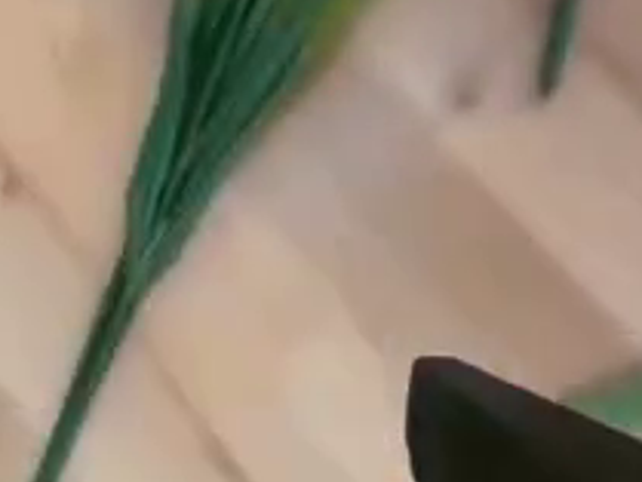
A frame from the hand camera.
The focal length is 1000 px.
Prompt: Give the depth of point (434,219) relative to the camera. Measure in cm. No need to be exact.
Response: 24 cm from the camera.

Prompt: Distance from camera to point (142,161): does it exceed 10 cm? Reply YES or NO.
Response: YES

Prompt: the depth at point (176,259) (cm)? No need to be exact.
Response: I'd estimate 26 cm.

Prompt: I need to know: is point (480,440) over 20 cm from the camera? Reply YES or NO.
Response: NO

